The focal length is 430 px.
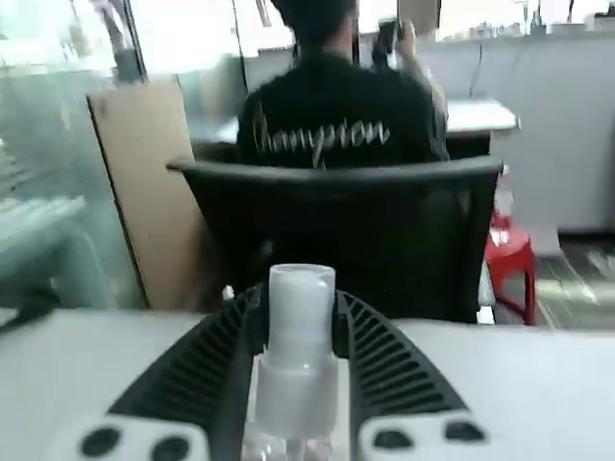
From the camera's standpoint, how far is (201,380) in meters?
0.090

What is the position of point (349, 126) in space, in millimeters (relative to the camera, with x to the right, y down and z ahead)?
(59, -182, 753)

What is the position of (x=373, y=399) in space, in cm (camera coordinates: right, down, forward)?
(1.1, 3.3, 8.6)

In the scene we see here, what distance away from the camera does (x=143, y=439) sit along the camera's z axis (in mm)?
71

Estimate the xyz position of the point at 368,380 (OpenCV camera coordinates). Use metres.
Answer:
(0.011, 0.032, 0.092)

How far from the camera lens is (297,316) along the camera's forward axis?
0.131m

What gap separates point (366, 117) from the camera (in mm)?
744

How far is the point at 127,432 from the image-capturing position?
72mm

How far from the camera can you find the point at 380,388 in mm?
89

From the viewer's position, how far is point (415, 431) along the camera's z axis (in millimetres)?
73

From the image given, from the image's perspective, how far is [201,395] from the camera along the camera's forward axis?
0.281ft

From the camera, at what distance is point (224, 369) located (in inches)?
3.74

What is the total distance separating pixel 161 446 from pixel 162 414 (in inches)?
0.42
